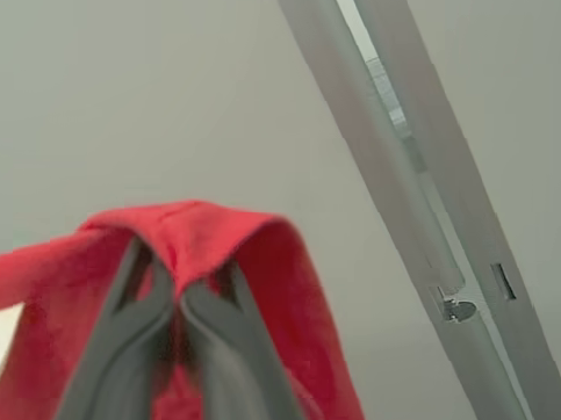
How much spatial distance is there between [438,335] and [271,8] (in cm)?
29.8

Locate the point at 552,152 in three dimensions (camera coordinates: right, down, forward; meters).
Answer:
(0.184, -0.040, 0.437)

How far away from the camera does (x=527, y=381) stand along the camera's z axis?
1.690 ft

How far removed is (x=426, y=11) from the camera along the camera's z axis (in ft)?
1.353

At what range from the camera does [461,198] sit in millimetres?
464

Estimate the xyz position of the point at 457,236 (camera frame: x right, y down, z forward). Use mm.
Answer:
(132, 20, 477)

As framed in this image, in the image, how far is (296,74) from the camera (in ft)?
1.428

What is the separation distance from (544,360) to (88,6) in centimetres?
46.2

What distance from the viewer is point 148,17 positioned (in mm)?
439

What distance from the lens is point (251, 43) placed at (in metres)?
0.431

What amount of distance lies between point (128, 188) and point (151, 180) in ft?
0.086

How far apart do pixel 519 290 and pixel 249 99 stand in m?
0.253

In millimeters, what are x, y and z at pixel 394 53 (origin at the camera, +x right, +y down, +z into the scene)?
(78, -110, 422)

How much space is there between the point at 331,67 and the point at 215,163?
0.411ft

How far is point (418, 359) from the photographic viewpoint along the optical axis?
525 millimetres

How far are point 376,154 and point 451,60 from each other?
0.272 feet

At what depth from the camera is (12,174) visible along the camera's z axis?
21.13 inches

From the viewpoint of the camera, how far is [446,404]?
0.538 metres
